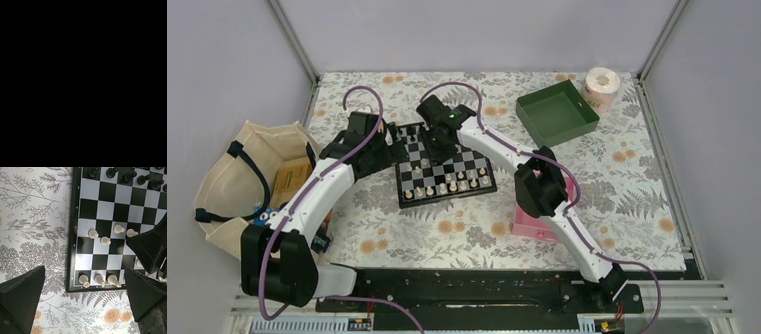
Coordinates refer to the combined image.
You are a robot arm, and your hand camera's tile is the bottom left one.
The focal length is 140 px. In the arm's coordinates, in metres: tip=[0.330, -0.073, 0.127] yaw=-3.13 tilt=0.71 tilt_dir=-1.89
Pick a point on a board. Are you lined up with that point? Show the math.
Board: pixel (73, 236)
Where the gripper would land if it went straight down: (69, 251)
Offset right in the image ≈ 0.008 m
Offset up in the image ≈ 0.027 m
Image right, in the arm's axes = (cos(yaw), sin(yaw)) = (cos(-3.13), sin(-3.13)) = (-1.000, -0.012)
Image up, in the arm's axes = (-sin(yaw), cos(yaw)) = (0.012, -1.000)
Move = offset right × image right + offset up × image up = 0.008 × (-1.000, -0.012) + 0.027 × (0.012, -1.000) = (-0.008, -0.027) m
New position = tip + move = (0.330, -0.073) + (-0.008, -0.027) = (0.322, -0.100) m
Distance to move = √((-0.008)² + (-0.027)²) = 0.028 m
Lined up (within 0.02 m)? 0.028 ≥ 0.02, so no
